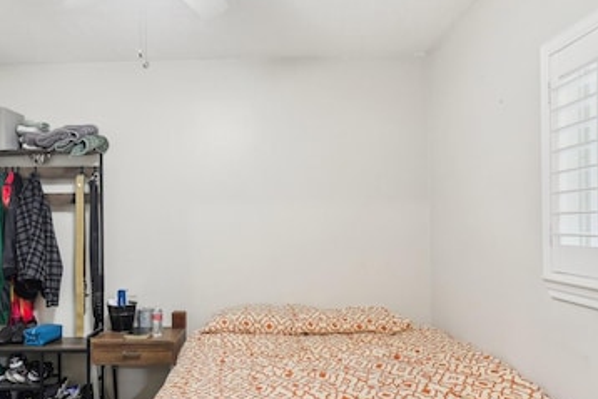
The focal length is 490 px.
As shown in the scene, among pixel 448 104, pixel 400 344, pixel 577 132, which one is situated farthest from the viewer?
pixel 448 104

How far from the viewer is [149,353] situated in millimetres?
2813

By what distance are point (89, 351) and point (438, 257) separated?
2.30 meters

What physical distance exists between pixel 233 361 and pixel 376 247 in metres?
1.46

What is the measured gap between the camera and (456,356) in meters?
2.39

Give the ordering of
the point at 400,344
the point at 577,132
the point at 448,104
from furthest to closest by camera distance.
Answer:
the point at 448,104
the point at 400,344
the point at 577,132

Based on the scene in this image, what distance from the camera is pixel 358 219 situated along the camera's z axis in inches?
135

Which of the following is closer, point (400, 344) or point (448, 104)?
point (400, 344)

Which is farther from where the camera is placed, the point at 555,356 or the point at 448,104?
the point at 448,104

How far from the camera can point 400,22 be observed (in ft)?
9.58

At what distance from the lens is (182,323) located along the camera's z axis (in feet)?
10.4

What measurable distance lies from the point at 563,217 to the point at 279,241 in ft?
5.91

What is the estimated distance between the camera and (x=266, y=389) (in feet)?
6.34

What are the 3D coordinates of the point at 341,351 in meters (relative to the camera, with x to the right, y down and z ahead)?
(0.21, 0.78, 2.49)

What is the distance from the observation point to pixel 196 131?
11.1 feet

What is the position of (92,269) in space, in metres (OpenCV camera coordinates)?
(-1.39, 0.47, 3.09)

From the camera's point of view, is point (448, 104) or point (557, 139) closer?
point (557, 139)

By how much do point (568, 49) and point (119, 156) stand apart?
8.61ft

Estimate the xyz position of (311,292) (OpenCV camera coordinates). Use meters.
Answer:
(0.07, 0.65, 3.35)

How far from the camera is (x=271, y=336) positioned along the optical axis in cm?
279

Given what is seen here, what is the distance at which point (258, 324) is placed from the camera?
2.86 m

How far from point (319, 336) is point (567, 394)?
1.29m

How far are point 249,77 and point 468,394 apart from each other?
2.41 m
